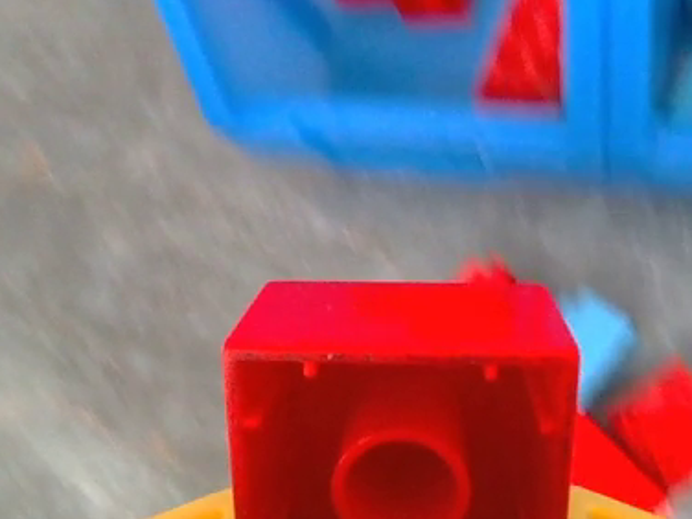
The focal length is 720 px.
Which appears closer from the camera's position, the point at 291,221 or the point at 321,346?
the point at 321,346

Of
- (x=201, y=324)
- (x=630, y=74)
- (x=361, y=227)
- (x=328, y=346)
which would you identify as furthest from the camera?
(x=201, y=324)

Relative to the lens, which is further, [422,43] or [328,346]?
[422,43]

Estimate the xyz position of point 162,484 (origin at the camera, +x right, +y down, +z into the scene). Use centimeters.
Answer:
(-7.9, 9.8, 32.1)

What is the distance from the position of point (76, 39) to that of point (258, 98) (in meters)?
0.184

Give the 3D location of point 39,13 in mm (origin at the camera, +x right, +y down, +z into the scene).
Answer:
(-178, -144, 433)

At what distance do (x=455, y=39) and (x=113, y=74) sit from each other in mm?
192

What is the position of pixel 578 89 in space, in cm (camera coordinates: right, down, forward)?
(6.9, -5.0, 20.7)

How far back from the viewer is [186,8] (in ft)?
0.826

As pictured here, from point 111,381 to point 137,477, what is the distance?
4.7cm

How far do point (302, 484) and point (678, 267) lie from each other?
222mm

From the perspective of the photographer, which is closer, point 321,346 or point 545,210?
point 321,346

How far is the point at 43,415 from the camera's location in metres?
0.359

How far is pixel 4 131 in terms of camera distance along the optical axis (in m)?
0.420

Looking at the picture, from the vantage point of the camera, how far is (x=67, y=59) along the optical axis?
1.357 ft

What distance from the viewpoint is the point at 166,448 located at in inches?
12.82

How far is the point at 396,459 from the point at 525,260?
22.1cm

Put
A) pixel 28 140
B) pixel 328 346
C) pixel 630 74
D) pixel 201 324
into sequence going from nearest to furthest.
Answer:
pixel 328 346, pixel 630 74, pixel 201 324, pixel 28 140

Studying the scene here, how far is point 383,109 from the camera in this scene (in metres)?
0.255

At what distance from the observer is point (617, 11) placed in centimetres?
18.5

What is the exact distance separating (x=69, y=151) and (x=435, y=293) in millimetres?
359

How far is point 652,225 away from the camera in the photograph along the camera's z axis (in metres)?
0.261

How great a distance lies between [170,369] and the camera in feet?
1.099
